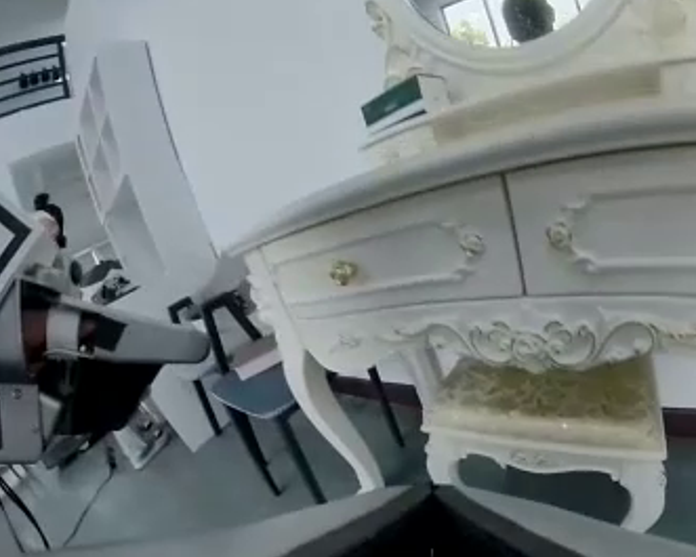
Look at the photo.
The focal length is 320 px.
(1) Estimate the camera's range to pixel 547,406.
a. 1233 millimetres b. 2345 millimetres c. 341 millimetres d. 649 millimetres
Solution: c. 341 millimetres
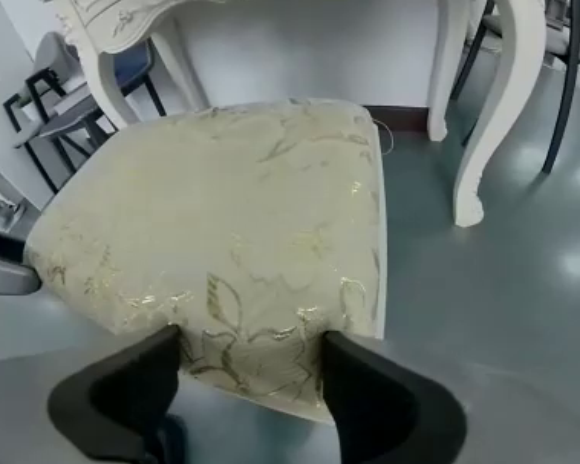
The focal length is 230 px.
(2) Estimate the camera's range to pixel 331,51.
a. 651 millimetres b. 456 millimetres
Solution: a. 651 millimetres
